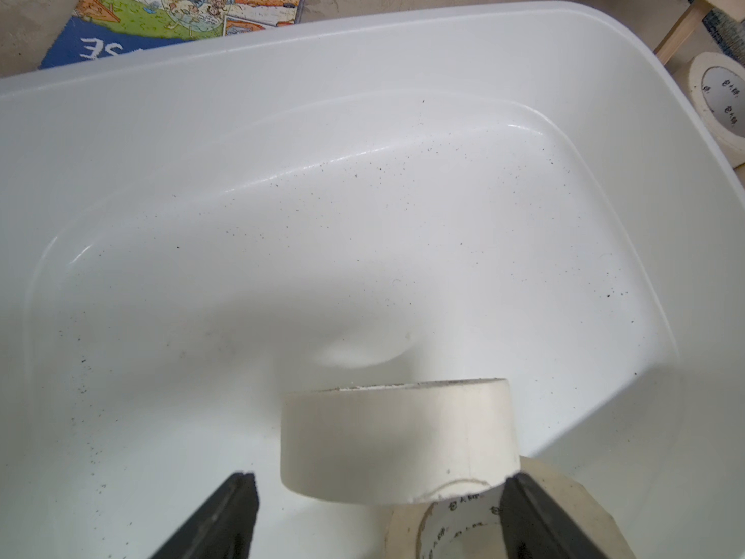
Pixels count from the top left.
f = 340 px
Does the TCP fall short of the storage box at (387,31) after 80mm along its heading? Answer yes or no.
yes
To have my jaws aim straight at the storage box at (387,31), which way in my camera view: up or down? Reply in plain English.
It has to go up to point at the storage box at (387,31).
